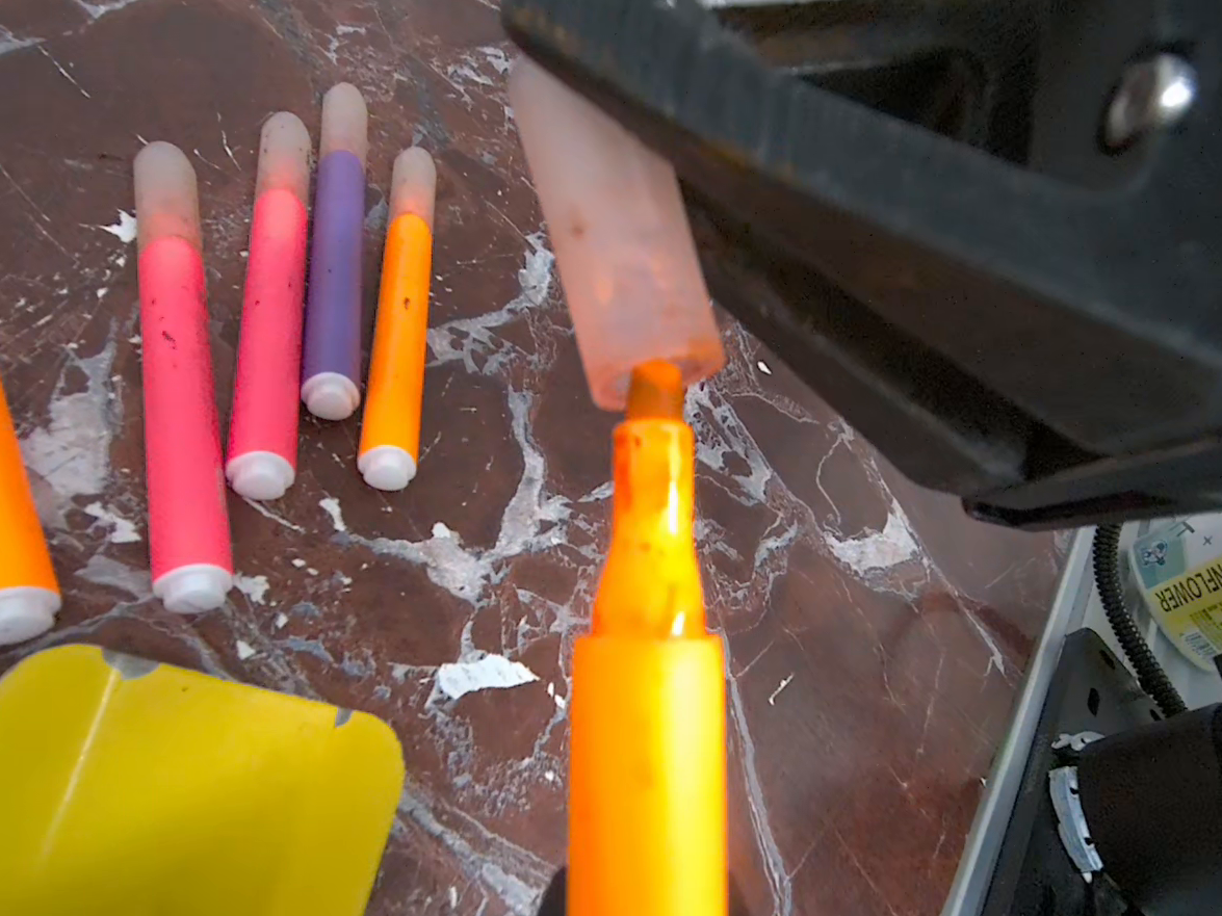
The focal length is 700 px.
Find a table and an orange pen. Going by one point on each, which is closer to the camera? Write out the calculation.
Table: pixel (841, 754), depth ≈ 24.3 cm
Orange pen: pixel (647, 754), depth ≈ 6.1 cm
Depths: 6.1 < 24.3
Answer: orange pen
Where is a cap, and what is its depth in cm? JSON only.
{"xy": [611, 236], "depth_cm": 7.7}
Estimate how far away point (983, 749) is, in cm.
28.3
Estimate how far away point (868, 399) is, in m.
0.094
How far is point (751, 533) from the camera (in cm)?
27.4
